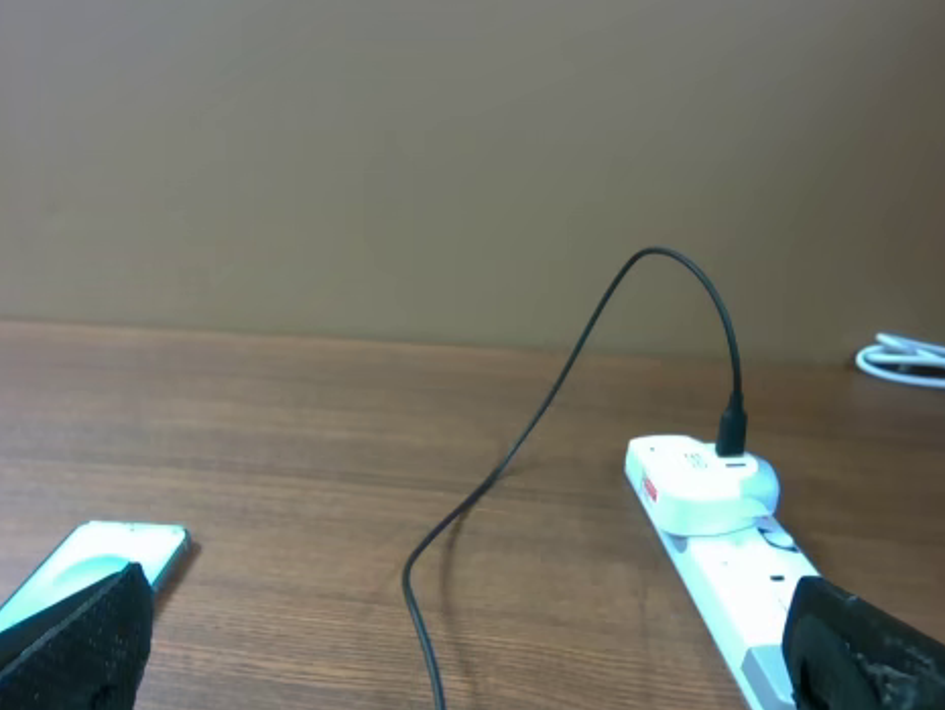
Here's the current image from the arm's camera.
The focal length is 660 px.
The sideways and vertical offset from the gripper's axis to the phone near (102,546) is 20.5 centimeters to the left and 17.1 centimeters down.
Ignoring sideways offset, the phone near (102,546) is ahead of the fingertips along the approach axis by 21.5 centimeters.
